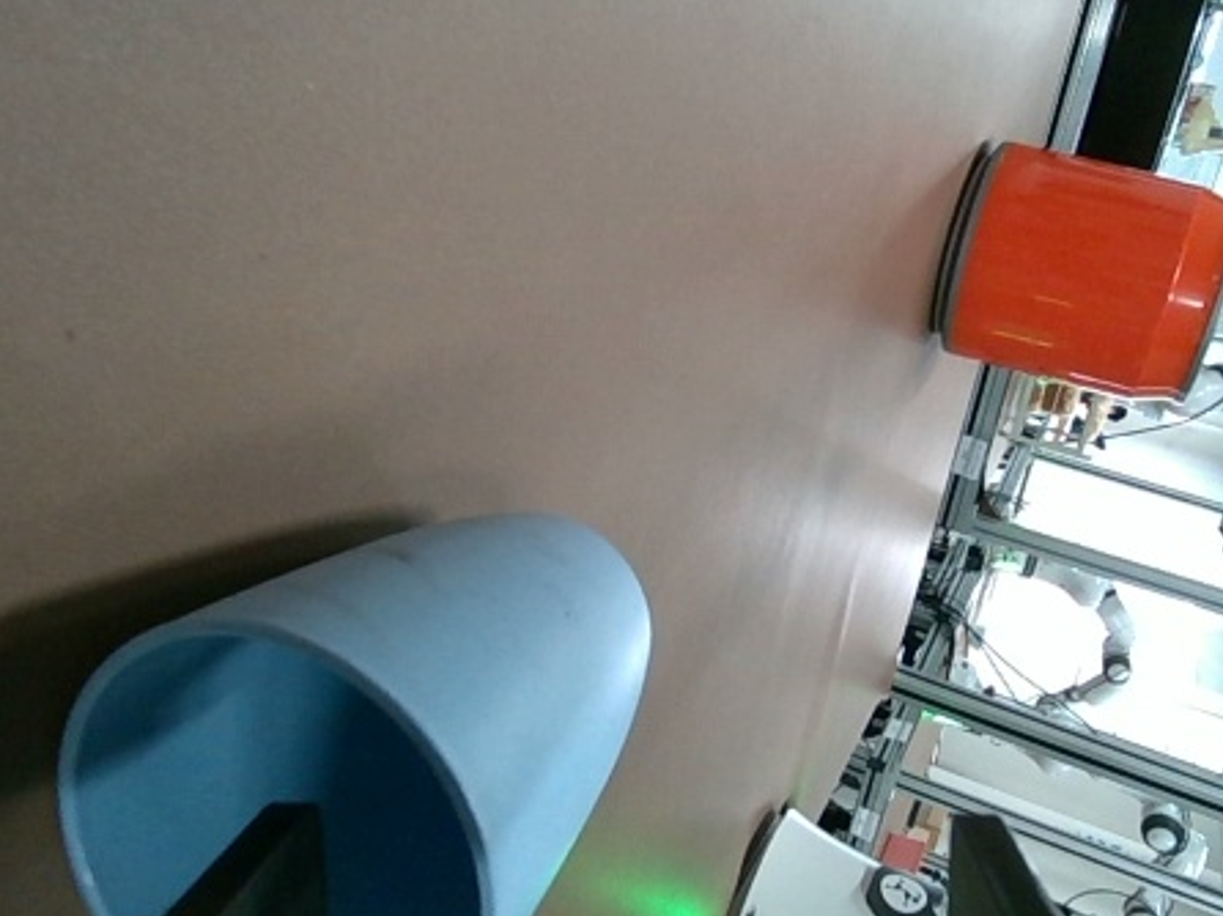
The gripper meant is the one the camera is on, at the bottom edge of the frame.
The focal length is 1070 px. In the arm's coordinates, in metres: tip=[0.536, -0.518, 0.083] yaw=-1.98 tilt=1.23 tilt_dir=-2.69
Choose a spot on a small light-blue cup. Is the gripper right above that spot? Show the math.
Small light-blue cup: pixel (431, 684)
Going straight down, the gripper lands at: (531, 824)
Gap right in the image ≈ 0.003 m
Gap up in the image ≈ 0.025 m
Image right, in the arm's axes = (cos(yaw), sin(yaw)) = (cos(-1.98), sin(-1.98)) = (-0.398, -0.917)
Image up, in the arm's axes = (-sin(yaw), cos(yaw)) = (0.917, -0.398)
Move = gap right * image right + gap up * image up = 0.003 * (-0.398, -0.917) + 0.025 * (0.917, -0.398) = (0.022, -0.013) m
Goal = tip + move = (0.536, -0.518) + (0.022, -0.013) = (0.558, -0.531) m
Length of the move = sqrt(0.022^2 + (-0.013)^2) = 0.026 m
Lined up (within 0.02 m)? 0.026 >= 0.02, so no
